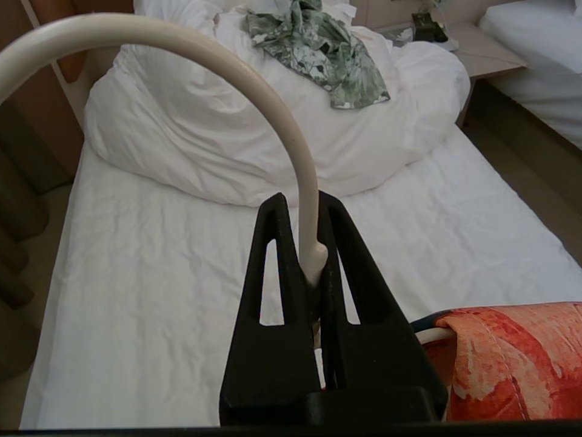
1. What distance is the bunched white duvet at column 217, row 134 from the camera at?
Looks like 97.1 cm.
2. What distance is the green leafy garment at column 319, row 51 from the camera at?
Looks like 91.8 cm.
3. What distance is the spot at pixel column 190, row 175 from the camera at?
Looks like 104.3 cm.
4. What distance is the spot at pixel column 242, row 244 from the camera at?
Looks like 96.5 cm.
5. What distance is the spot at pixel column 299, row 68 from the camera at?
Looks like 90.5 cm.
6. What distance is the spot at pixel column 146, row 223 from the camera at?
Looks like 102.7 cm.
